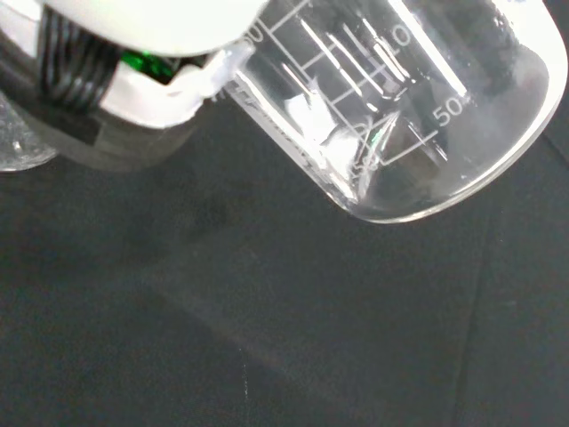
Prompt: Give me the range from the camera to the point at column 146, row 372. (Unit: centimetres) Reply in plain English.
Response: 23.7 cm, roughly.

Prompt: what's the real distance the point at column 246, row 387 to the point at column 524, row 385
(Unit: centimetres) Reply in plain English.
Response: I'd say 25.9 cm.

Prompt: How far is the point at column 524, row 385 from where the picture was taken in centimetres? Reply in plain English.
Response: It's about 42.2 cm away.

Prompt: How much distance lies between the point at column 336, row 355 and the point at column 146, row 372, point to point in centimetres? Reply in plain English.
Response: Close to 11.4 cm.

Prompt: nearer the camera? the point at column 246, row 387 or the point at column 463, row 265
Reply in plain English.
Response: The point at column 246, row 387 sits closer.

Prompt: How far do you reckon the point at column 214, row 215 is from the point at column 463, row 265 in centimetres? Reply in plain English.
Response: Looks like 21.8 cm.

